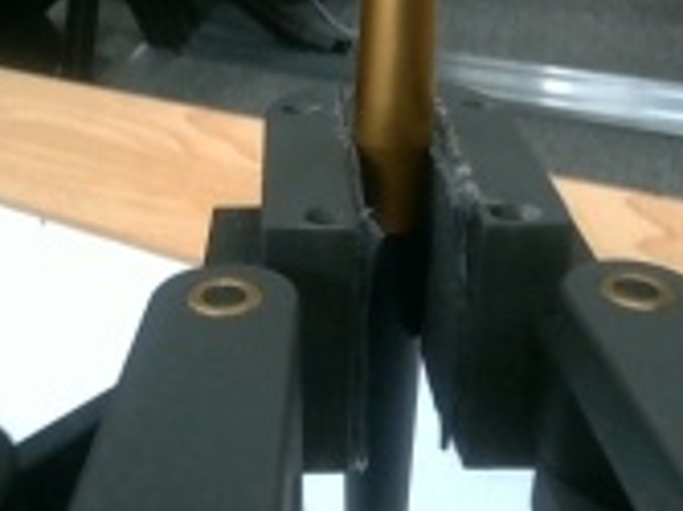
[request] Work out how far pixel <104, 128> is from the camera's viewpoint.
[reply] 48.8 cm
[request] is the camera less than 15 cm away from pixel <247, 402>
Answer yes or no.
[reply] yes
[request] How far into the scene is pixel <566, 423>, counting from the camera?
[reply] 8.2 cm
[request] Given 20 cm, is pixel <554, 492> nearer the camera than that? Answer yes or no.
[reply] yes
